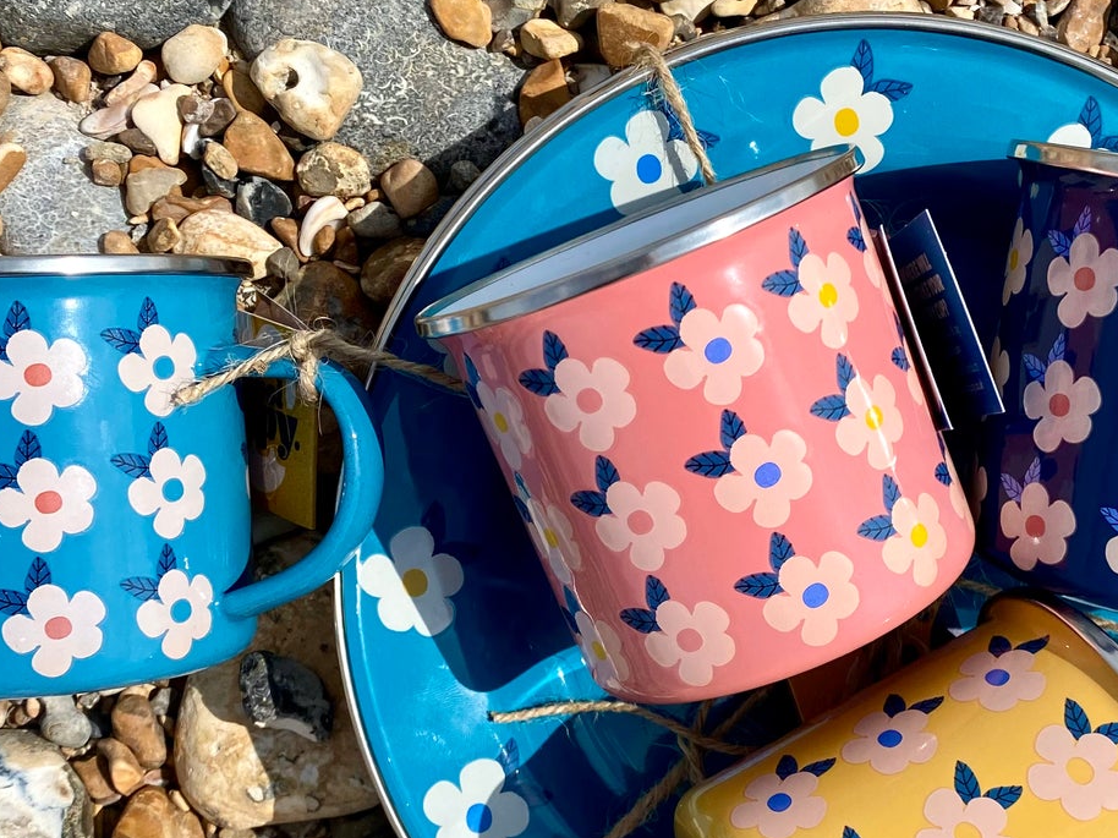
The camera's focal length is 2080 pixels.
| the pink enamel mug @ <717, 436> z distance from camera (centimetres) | 36 |
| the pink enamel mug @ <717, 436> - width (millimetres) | 85 |
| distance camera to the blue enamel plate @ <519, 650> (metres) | 0.43 |
